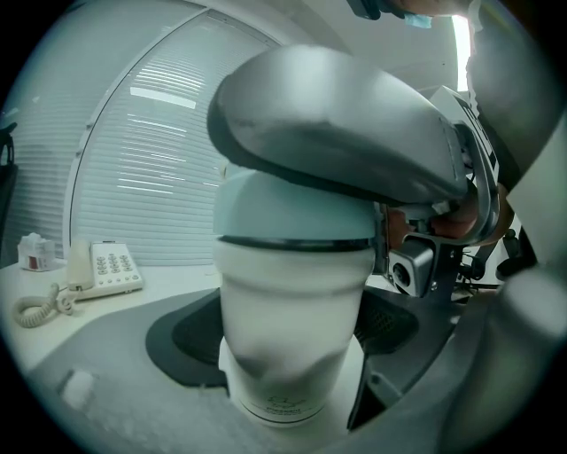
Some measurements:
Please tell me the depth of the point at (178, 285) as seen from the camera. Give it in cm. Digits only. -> 26.8
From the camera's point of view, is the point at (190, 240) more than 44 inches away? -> no
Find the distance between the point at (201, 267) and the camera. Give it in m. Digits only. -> 0.418
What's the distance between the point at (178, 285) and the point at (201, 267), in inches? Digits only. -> 6.0
